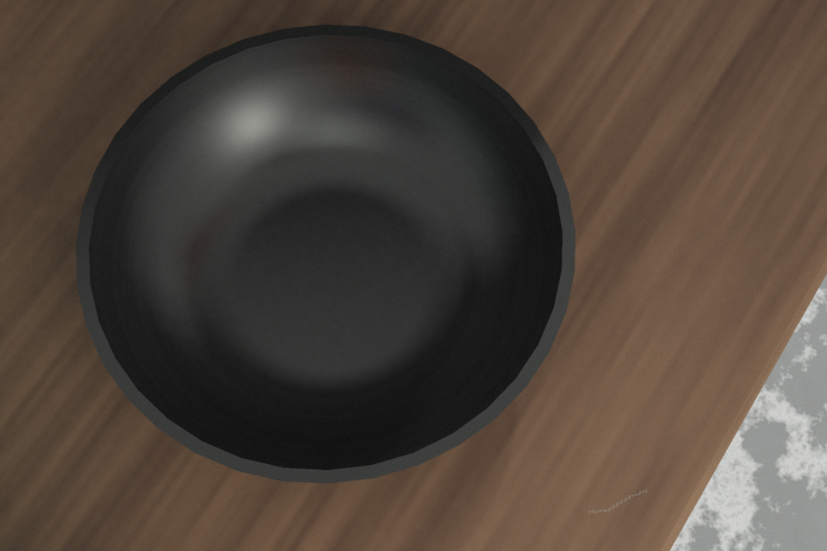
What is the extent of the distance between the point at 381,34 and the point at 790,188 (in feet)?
0.366

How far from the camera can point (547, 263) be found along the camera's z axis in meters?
0.347

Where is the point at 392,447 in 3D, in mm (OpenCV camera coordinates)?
(-5, 39, 334)

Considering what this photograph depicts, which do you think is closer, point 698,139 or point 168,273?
point 168,273

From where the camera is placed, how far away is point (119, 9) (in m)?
0.401

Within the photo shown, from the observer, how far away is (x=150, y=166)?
36.1 cm

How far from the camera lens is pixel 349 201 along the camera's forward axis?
375 millimetres

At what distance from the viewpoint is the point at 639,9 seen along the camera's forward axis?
40.0cm

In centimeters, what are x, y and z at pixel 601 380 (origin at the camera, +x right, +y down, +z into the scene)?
(4.6, 2.6, 36.0)

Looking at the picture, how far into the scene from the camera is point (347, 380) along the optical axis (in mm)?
357

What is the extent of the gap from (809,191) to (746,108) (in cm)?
2.8

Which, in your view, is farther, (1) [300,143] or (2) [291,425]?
(1) [300,143]

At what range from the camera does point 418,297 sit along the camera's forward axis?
14.35 inches

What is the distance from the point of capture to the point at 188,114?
0.365 meters

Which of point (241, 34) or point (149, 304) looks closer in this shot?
point (149, 304)

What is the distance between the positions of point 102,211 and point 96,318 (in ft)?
0.091

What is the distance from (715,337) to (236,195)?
0.408 feet
